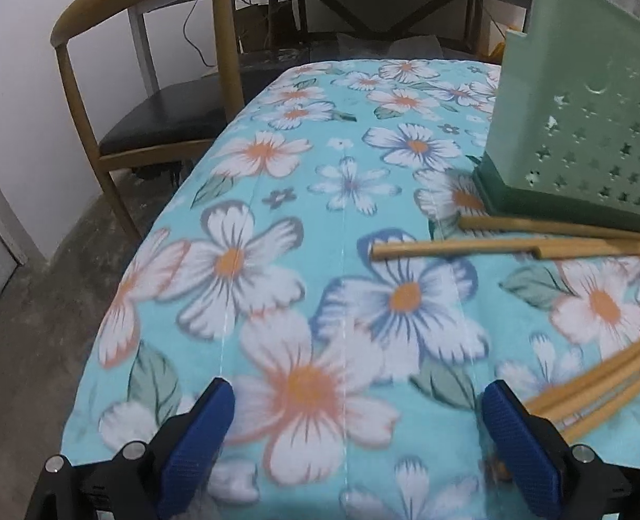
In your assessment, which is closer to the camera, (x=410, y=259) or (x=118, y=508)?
(x=118, y=508)

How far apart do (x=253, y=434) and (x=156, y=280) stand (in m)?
0.085

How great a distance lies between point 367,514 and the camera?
7.3cm

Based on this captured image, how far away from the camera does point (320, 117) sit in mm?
247

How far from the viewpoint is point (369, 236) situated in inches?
6.04

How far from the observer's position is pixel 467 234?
0.152 meters

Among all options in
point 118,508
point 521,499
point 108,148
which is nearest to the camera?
point 118,508

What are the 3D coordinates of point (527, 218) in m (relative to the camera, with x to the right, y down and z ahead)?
(0.117, -0.027, 0.157)

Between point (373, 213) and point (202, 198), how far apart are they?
96mm

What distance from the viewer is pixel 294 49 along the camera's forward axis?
0.940m

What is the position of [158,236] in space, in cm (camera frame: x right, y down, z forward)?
(-8.9, -1.5, 16.3)

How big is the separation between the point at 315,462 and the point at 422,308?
7.2 cm

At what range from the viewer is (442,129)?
0.765ft

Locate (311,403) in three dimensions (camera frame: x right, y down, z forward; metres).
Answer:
(-0.004, 0.047, 0.100)

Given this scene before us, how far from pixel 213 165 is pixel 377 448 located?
0.633ft

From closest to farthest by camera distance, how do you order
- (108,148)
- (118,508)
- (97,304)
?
(118,508) → (108,148) → (97,304)

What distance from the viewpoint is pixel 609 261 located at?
5.06 inches

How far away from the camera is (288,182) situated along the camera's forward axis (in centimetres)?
18.3

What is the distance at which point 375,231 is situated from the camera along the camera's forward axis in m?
0.156

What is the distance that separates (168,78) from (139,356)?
174.0 cm

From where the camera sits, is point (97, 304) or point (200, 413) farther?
point (97, 304)

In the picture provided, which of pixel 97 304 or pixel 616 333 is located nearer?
pixel 616 333

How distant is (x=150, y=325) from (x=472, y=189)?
7.46 inches
